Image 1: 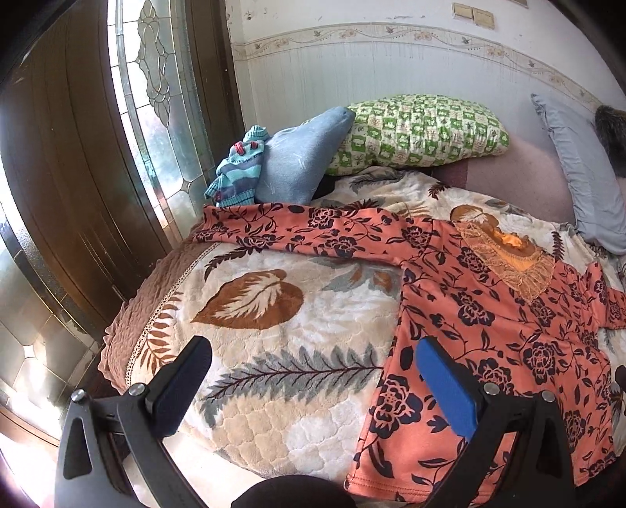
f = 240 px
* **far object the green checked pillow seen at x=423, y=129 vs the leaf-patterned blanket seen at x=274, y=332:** The green checked pillow
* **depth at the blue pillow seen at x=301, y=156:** 19.8 inches
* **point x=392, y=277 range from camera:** 14.3 inches
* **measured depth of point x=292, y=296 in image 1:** 13.4 inches
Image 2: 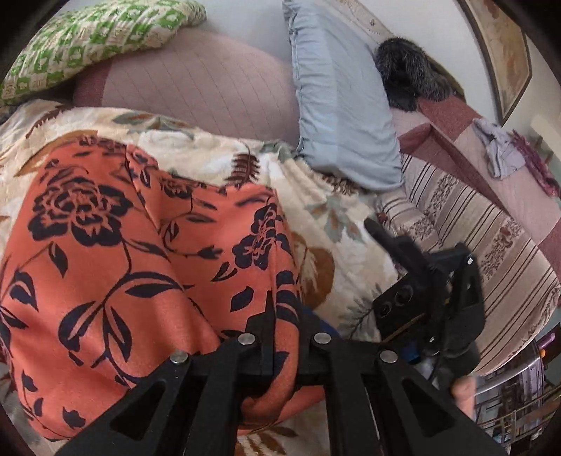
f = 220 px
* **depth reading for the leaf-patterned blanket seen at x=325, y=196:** 14.9 inches
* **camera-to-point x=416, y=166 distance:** 23.5 inches
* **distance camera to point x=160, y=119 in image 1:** 23.7 inches
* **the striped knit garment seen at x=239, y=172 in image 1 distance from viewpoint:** 19.1 inches
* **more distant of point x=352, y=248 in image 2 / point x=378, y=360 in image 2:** Point x=352, y=248 in image 2
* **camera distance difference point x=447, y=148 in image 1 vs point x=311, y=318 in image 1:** 7.2 inches
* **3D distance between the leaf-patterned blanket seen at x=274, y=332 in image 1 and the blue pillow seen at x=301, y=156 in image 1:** 15.5 inches
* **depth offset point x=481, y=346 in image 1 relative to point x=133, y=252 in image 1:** -15.7 inches
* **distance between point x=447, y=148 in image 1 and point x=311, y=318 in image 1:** 21.8 inches
